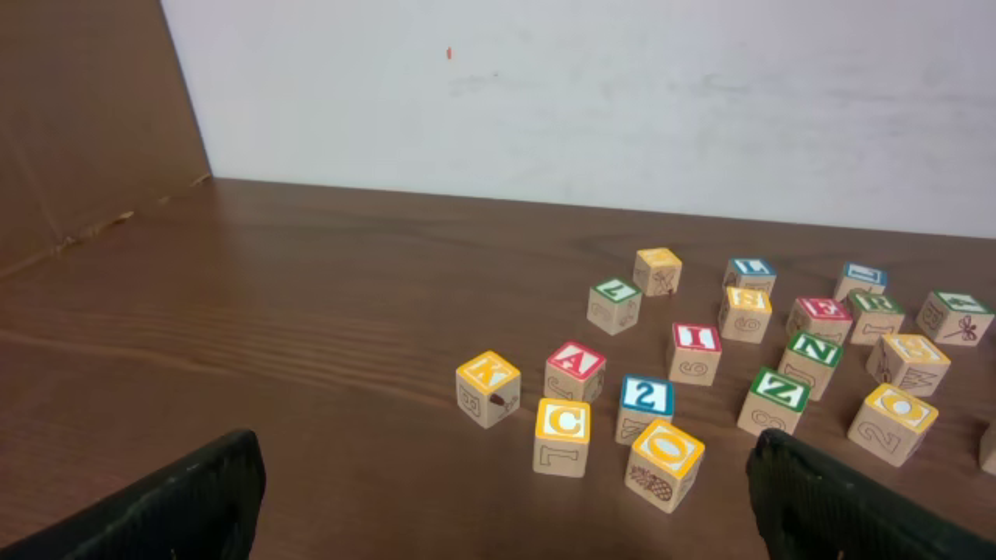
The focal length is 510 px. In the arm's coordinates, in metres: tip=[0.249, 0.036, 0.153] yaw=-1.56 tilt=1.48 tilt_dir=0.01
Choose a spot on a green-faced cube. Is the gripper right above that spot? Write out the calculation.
Green-faced cube: at (775, 402)
Spot straight below the gripper: below the picture
Offset right in the picture ≈ 0.165 m
Offset up in the picture ≈ 0.152 m
Picture right, in the arm's axes = (cos(yaw), sin(yaw)) = (cos(-1.56), sin(-1.56)) = (0.011, -1.000)
Picture up, in the arm's axes = (-sin(yaw), cos(yaw)) = (1.000, 0.011)
Move = offset right × picture right + offset up × picture up = 0.165 × (0.011, -1.000) + 0.152 × (1.000, 0.011) = (0.154, -0.163) m
Goal = tip + move = (0.249, 0.036) + (0.154, -0.163) = (0.403, -0.127) m
Distance to move = √(0.154² + (-0.163)²) = 0.224 m
Lined up (within 0.02 m)? 0.224 ≥ 0.02, so no
